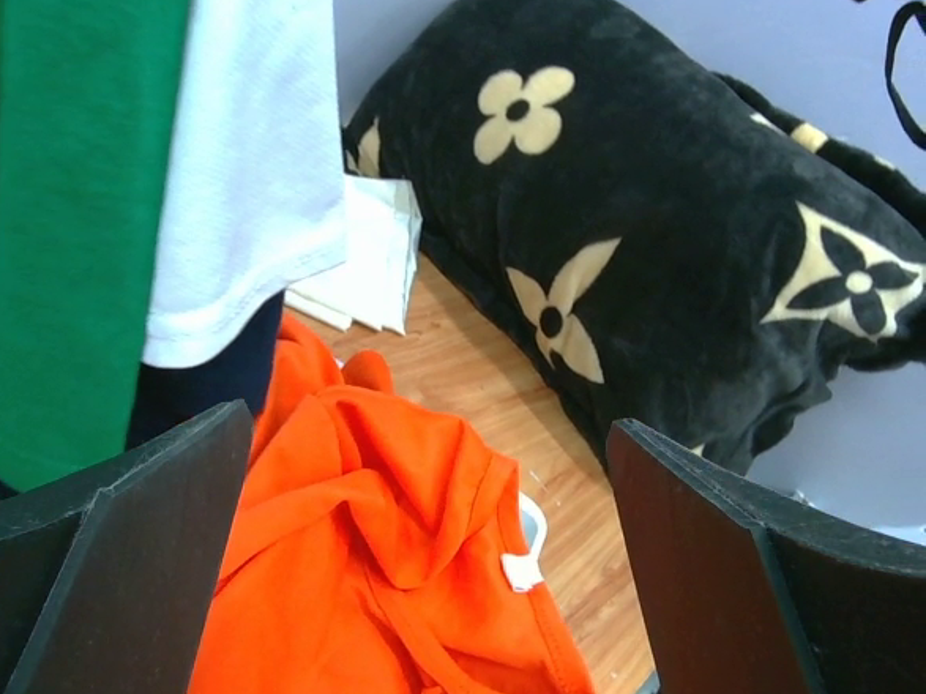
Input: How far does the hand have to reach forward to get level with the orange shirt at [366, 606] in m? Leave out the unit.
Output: 0.009
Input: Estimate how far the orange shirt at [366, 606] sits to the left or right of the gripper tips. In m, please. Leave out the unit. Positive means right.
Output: -0.029
